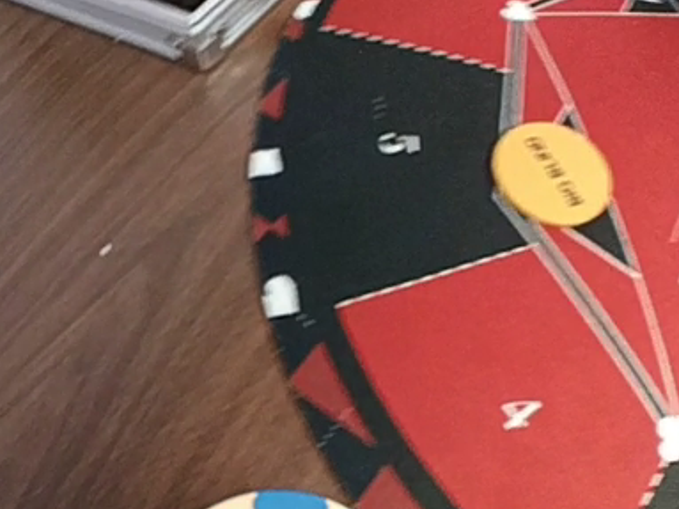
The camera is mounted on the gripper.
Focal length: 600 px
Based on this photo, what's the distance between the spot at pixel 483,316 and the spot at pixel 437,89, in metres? ~0.104 m
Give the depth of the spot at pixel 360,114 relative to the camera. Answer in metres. ~0.246 m
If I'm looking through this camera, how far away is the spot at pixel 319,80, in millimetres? ~254 mm
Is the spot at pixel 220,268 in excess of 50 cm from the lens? no
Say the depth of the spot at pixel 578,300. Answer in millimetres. ~208 mm
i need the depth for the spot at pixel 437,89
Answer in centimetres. ~25.2 cm
